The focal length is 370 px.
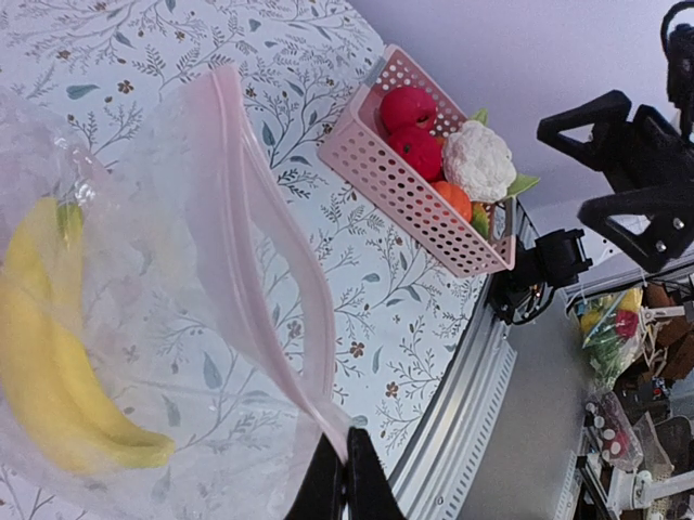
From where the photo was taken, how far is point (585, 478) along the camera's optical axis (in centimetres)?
61.8

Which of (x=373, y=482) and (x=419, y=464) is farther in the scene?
(x=419, y=464)

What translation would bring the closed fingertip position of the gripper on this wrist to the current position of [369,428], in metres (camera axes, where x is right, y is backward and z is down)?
(0.025, -0.249, 0.122)

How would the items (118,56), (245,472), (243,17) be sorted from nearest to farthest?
(245,472)
(118,56)
(243,17)

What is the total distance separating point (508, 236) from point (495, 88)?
33.1 centimetres

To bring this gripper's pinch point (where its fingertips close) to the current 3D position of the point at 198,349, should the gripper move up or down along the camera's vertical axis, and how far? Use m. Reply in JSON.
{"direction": "down", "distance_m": 0.023}

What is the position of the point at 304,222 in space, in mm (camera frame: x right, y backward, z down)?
(-41, -374, -33)

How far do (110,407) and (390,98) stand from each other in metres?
0.47

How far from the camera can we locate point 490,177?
1.461 ft

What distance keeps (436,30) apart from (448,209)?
440mm

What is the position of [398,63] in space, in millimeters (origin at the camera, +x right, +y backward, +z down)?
(77, -474, -272)

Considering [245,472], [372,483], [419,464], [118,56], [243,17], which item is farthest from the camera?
[243,17]

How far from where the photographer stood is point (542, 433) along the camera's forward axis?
1.788ft

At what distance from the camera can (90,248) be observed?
236 millimetres

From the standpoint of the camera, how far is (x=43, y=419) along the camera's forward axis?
17.7cm

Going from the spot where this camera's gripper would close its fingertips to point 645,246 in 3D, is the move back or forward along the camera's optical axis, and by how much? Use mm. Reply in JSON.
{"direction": "forward", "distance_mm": 84}

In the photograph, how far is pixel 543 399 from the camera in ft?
1.89

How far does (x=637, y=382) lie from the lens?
3308 mm

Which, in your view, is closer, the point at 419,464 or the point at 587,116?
the point at 587,116

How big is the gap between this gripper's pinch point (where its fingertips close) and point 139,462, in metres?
0.21

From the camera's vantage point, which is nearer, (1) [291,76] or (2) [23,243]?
(2) [23,243]

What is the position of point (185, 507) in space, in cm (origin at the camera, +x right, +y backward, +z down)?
(-12.0, -21.9, 19.3)

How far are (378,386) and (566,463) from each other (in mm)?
556

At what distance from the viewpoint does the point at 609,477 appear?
694mm

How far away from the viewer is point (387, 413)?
1.188 feet

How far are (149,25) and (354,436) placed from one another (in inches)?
17.56

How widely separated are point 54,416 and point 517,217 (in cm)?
79.3
